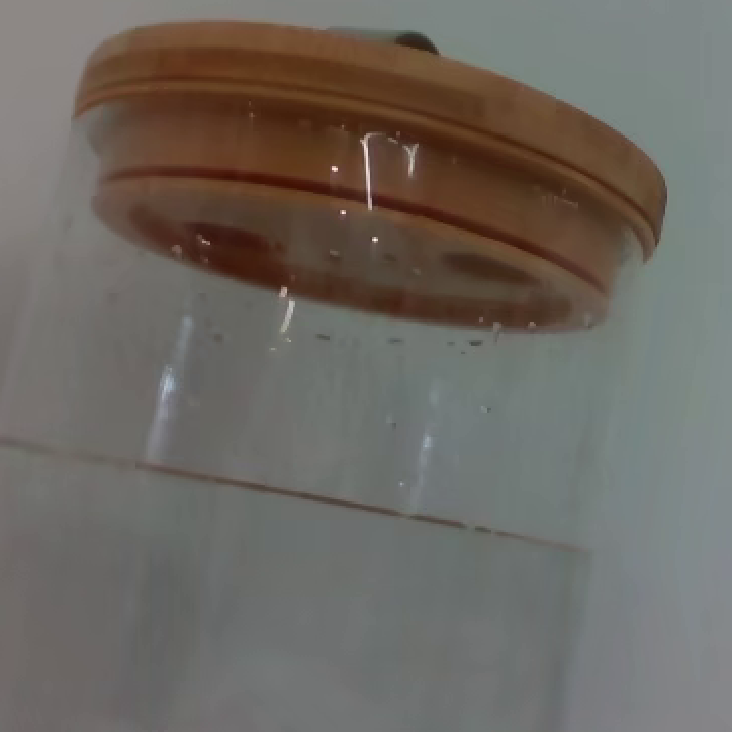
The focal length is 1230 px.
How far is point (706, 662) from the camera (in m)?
0.406
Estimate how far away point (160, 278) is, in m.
0.352
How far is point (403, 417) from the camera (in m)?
0.371
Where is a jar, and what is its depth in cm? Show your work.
Position in the image: (296, 437)
Edges: (14, 360), (596, 479)
Size in pixels = sqrt((596 - 14)^2 + (479 - 360)^2) = 594 px
Real size ≈ 18.6 cm
Distance from the camera = focal length * real size / size in pixels = 1230 * 18.6 / 594 = 38.5 cm
